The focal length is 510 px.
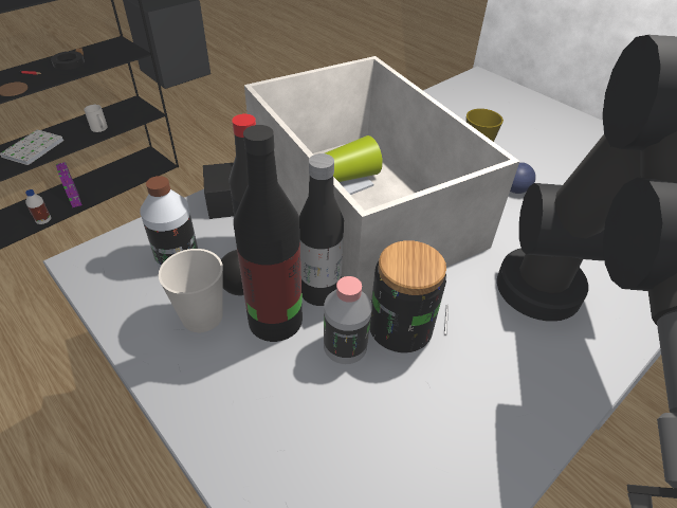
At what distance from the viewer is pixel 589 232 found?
62.4 centimetres

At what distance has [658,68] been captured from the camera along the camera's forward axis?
1.324ft

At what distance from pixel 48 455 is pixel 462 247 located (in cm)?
138.5

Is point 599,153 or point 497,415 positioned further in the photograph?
point 497,415

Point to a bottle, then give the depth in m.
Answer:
[347, 322], 0.615 m

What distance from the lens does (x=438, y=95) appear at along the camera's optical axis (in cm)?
120.6

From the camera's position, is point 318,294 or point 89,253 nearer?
point 318,294

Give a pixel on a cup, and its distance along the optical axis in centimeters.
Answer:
(193, 277), 71.0 centimeters

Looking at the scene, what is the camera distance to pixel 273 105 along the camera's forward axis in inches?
35.44

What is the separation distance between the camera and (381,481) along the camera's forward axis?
1.868ft

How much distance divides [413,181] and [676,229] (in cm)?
59.2

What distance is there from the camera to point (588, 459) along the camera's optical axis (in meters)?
1.531

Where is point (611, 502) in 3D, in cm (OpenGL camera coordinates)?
(77.1, -69.9, -144.6)

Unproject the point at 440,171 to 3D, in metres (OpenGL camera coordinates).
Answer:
(0.175, 0.140, -0.879)

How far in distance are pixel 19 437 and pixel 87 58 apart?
4.719 feet

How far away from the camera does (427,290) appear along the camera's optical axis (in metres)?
0.605

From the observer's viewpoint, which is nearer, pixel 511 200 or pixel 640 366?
pixel 640 366

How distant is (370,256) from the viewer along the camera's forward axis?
27.09 inches

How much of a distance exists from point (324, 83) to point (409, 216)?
0.378 m

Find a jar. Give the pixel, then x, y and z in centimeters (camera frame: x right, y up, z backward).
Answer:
(406, 295), at (8.1, -5.0, -60.9)
